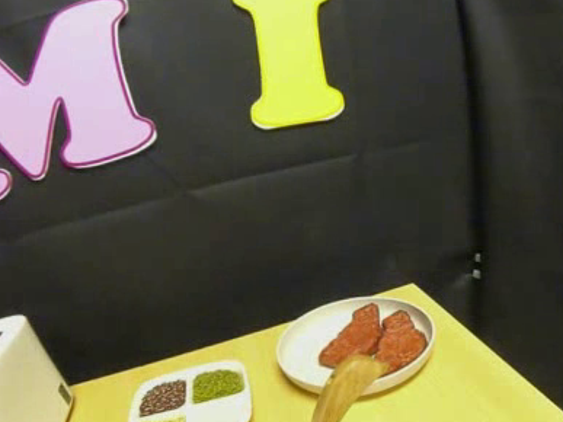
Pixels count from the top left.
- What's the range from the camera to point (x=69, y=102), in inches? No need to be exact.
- ~26 inches
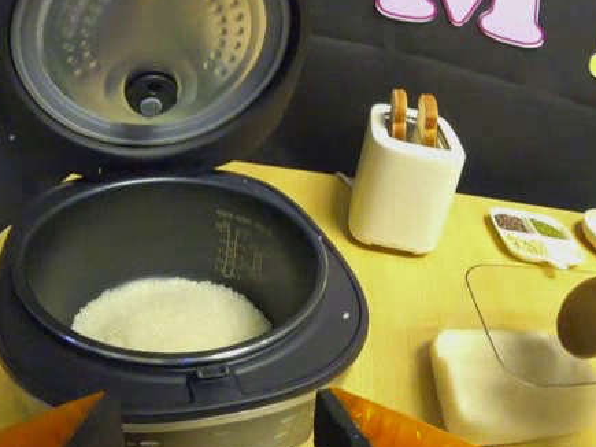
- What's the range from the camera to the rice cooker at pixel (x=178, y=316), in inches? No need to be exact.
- ~14 inches
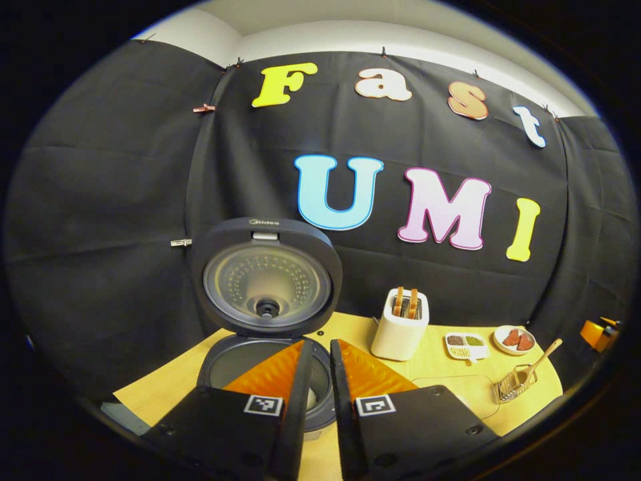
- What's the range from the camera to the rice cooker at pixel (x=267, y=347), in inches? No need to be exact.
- ~14 inches
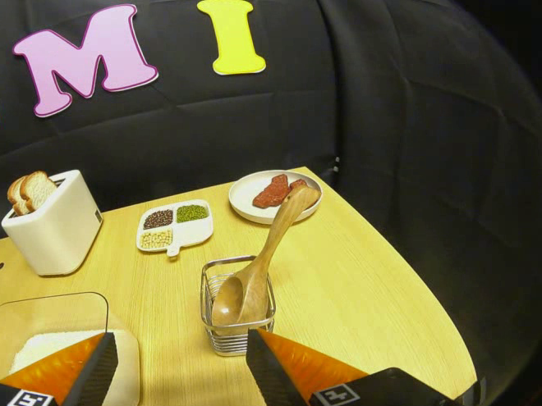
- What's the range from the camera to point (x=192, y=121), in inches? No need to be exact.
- ~27 inches
